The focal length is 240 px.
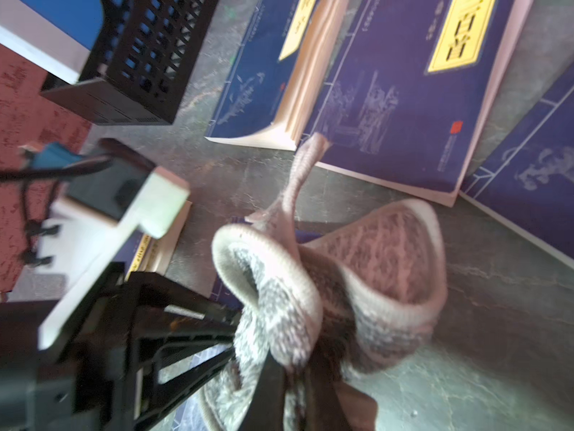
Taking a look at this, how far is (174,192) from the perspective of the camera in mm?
131

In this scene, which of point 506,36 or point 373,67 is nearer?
point 506,36

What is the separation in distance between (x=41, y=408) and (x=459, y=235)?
231 mm

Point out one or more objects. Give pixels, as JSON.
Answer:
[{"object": "cloth", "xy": [328, 279]}]

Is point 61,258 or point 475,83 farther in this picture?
point 475,83

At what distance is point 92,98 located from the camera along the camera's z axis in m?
0.379

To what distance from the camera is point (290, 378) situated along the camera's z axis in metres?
0.074

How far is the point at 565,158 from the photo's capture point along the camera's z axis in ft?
0.416

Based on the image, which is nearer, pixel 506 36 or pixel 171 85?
pixel 506 36

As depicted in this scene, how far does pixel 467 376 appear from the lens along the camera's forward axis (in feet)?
0.437

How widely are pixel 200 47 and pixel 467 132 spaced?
0.395 meters

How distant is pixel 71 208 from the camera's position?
120mm

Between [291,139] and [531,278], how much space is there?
188 millimetres

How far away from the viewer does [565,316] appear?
12.0 centimetres

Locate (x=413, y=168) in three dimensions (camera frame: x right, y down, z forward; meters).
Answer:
(0.087, -0.030, 0.162)

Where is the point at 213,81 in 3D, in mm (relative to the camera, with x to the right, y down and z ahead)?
(-103, -178, 346)

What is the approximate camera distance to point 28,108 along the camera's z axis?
0.484 metres

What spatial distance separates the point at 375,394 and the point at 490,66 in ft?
0.667
